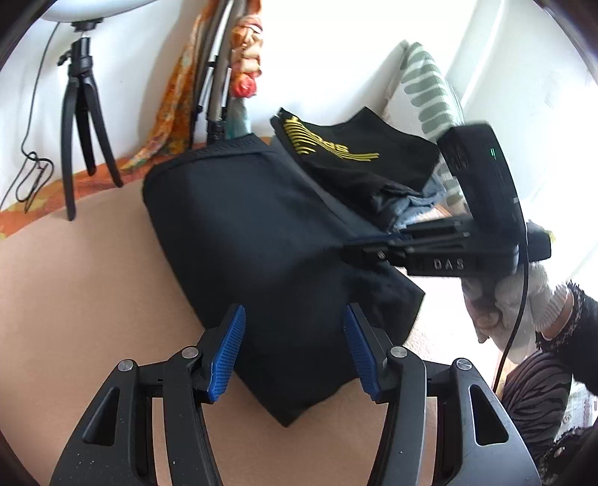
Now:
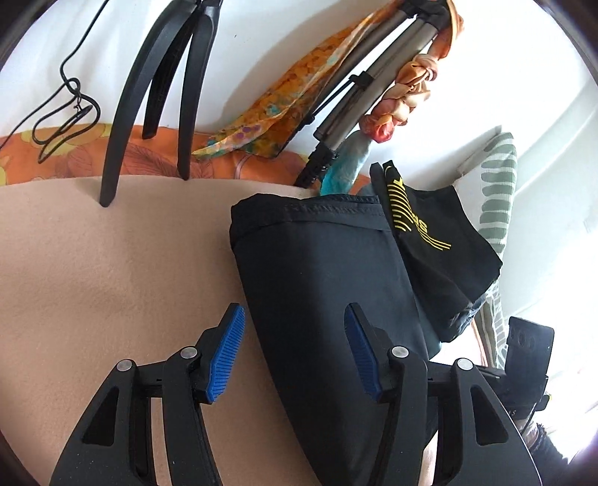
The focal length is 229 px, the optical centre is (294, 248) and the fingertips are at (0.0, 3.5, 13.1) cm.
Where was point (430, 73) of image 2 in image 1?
[253, 27]
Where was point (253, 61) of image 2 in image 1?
[142, 90]
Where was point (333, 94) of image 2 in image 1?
[206, 84]
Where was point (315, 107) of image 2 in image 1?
[198, 99]
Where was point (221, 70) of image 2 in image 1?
[122, 108]
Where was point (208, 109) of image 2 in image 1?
[128, 138]
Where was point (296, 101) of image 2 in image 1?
[180, 101]
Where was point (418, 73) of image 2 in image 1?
[241, 33]
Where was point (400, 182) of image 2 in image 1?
[294, 119]
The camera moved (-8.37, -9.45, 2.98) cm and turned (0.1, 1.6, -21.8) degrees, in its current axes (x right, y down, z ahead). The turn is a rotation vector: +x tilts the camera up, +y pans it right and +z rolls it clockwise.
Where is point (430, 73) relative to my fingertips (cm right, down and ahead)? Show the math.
Same point in image 1: (253, 27)
Lens distortion: too large to triangulate
Estimated depth: about 14.1 cm
Right of the camera: about 12.9 cm
Down from the camera: about -16.7 cm
From the fingertips = (right, down, depth) - fingertips = (12.9, -16.7, 14.1) - (0.0, 3.5, 13.1) = (12.9, -20.2, 1.0) cm
Between the fingers? no
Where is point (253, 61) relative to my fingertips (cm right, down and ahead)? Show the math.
Same point in image 1: (142, 90)
Lens distortion: too large to triangulate
Estimated depth: about 18.3 cm
Right of the camera: about -4.5 cm
Down from the camera: about -20.3 cm
From the fingertips = (right, down, depth) - fingertips = (-4.5, -20.3, 18.3) - (0.0, 3.5, 13.1) = (-4.5, -23.8, 5.2) cm
Between the fingers? no
